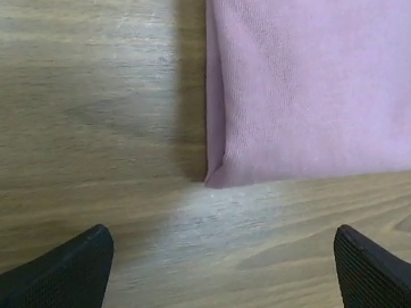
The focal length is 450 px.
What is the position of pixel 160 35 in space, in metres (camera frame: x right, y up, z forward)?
(-0.016, 0.042, 0.163)

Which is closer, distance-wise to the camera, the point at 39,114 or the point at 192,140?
the point at 39,114

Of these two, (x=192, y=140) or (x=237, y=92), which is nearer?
(x=237, y=92)

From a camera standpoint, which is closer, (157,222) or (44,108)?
(44,108)

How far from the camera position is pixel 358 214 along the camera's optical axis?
0.724 ft

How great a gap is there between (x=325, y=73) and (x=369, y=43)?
28 millimetres

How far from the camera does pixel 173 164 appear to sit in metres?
0.173

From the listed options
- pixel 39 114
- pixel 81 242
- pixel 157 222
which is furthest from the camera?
pixel 157 222

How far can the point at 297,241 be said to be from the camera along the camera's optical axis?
20.5 centimetres

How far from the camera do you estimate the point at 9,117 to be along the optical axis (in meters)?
0.146

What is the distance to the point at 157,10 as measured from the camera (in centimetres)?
16.2

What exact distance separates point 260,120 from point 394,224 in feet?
0.412

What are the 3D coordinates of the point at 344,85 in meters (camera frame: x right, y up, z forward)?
(0.054, 0.026, 0.170)

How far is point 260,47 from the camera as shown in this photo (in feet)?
0.508

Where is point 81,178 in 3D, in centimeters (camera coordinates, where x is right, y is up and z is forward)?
(-4.3, -0.9, 15.9)

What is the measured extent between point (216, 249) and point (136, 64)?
0.081 m

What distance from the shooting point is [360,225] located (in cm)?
22.2

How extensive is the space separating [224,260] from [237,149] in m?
0.059

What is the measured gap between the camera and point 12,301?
0.086 m

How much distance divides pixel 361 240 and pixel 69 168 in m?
0.099

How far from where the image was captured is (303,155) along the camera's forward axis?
6.50 inches

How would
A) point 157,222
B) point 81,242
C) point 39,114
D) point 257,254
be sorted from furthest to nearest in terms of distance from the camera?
point 257,254
point 157,222
point 39,114
point 81,242

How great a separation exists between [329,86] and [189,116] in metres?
0.054
